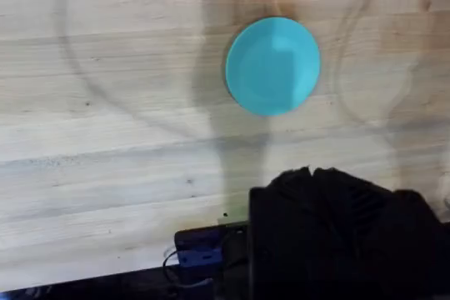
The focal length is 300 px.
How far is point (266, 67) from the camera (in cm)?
36.3
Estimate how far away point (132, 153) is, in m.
0.395
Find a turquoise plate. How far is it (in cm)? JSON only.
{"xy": [272, 64], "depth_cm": 36.2}
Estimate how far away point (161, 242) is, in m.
0.474
